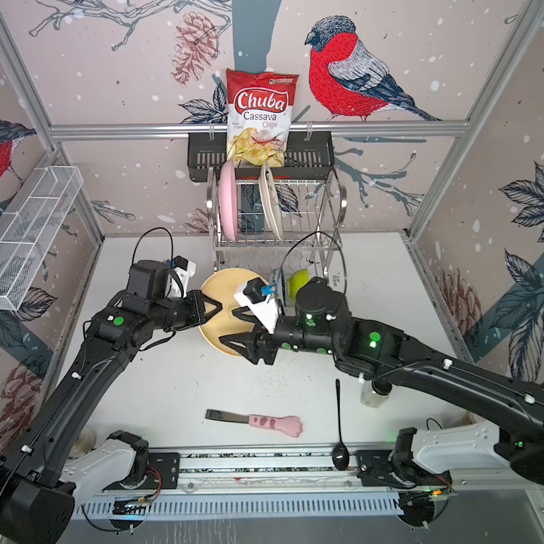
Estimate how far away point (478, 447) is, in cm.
51.1
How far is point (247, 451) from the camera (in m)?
0.790
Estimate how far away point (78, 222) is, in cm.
116.9
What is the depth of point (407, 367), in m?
0.449
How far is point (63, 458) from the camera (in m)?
0.419
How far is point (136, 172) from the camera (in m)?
1.085
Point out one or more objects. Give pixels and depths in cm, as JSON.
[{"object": "white floral plate", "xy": [271, 197], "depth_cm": 88.5}, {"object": "pink plate", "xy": [227, 188], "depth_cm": 71.2}, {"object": "black spoon", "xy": [341, 459], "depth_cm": 76.0}, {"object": "white wire mesh shelf", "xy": [19, 241], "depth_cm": 78.2}, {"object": "red cassava chips bag", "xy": [259, 109], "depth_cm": 84.5}]
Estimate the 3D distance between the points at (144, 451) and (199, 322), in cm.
29.7
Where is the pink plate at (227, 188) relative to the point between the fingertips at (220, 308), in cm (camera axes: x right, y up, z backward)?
1.8, 26.1, 1.8
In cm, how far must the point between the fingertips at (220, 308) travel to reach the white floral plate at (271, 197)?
34.1
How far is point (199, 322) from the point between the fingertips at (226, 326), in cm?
5.2
